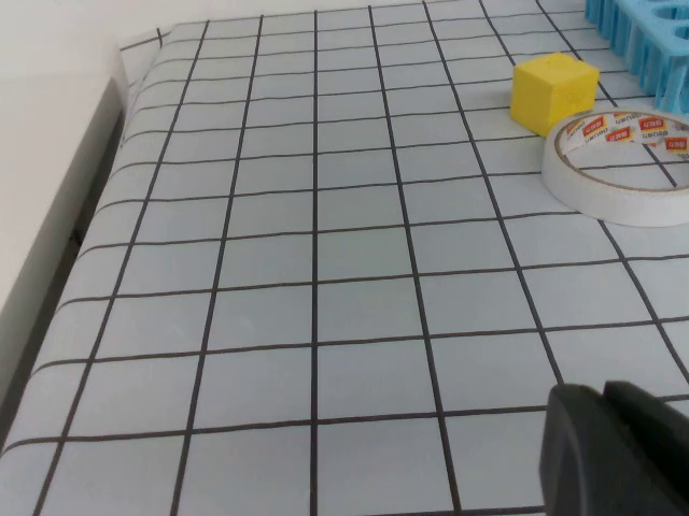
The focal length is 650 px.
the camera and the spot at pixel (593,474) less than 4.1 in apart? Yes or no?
Yes.
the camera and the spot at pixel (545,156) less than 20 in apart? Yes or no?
Yes.
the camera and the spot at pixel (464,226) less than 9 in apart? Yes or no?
No.
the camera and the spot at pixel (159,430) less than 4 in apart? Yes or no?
No.
